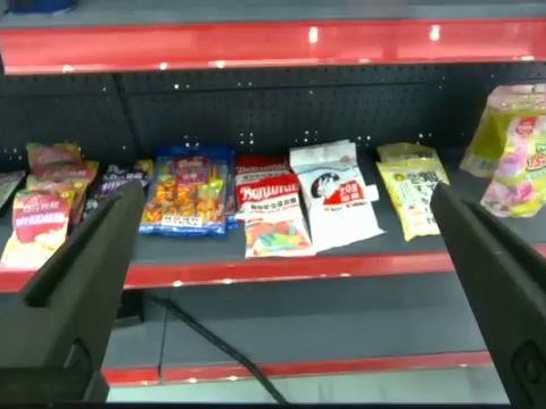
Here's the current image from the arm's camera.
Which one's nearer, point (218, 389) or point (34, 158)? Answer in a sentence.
Looking at point (218, 389) and point (34, 158), the camera sits closer to point (34, 158).
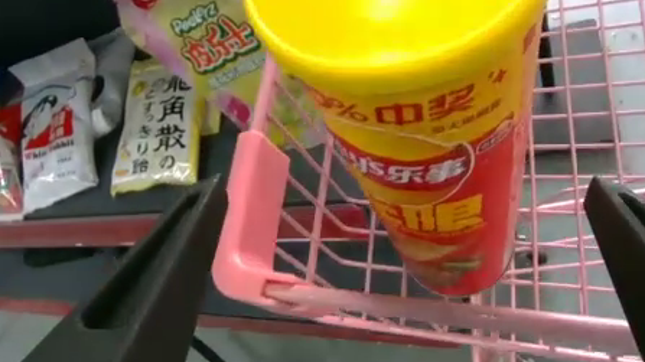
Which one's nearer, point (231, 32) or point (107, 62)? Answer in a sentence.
Looking at point (231, 32) and point (107, 62), the camera sits closer to point (231, 32).
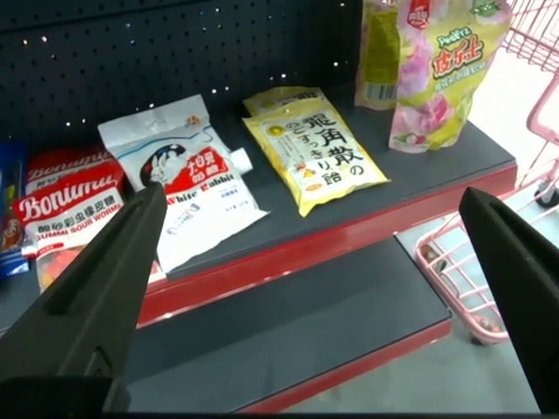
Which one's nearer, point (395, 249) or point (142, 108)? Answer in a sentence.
Looking at point (395, 249) and point (142, 108), the camera sits closer to point (142, 108).
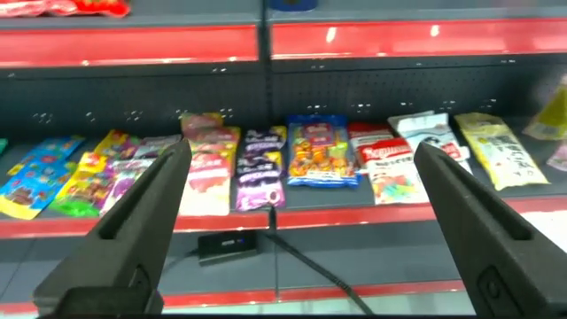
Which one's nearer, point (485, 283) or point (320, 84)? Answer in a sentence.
Looking at point (485, 283) and point (320, 84), the camera sits closer to point (485, 283).
